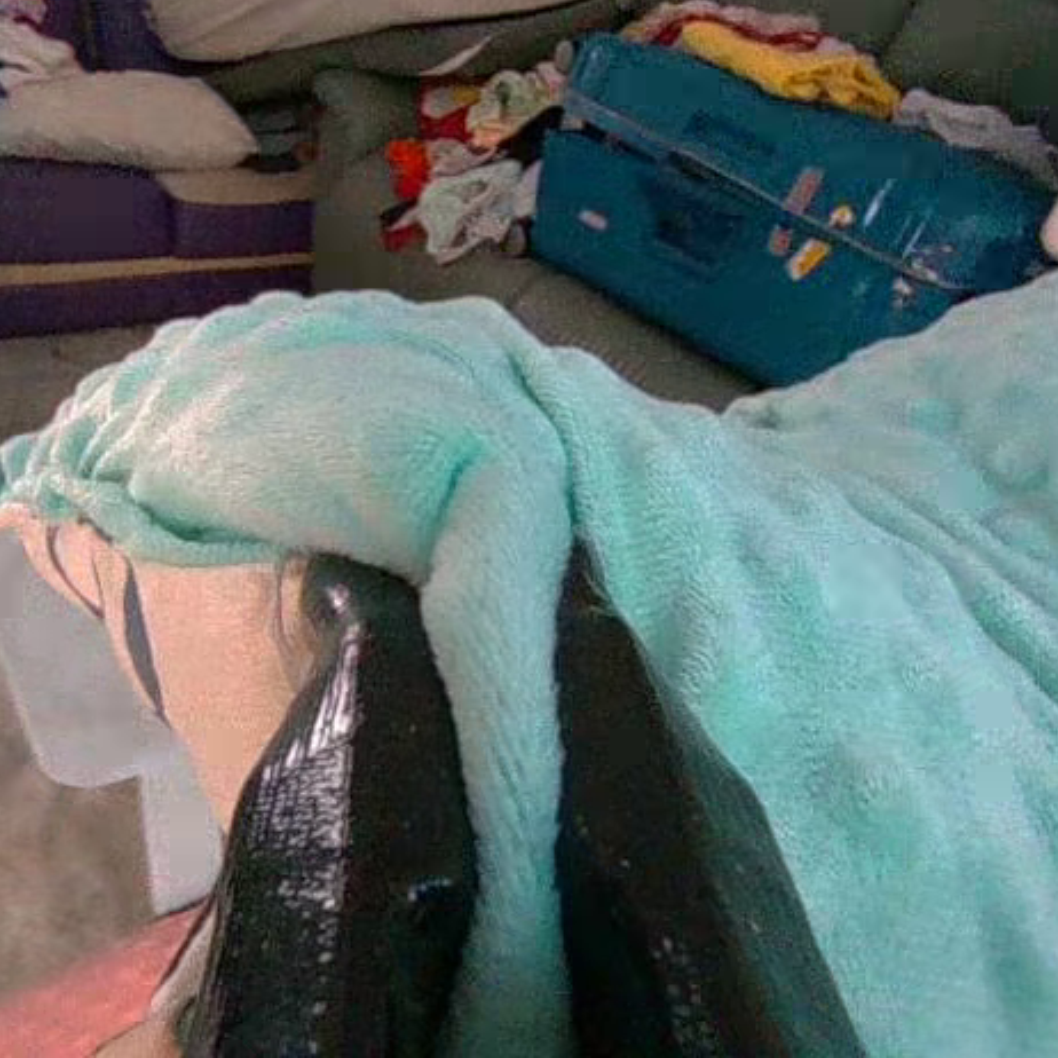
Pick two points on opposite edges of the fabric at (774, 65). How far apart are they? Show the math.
Physical size ~ 29.3 cm
Edges: (678, 44), (897, 93)
Size in the image = sqrt((897 - 678)**2 + (93 - 44)**2) = 224 px
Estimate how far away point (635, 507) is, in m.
0.107
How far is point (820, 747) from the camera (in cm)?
10.3
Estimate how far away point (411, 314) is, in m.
0.121
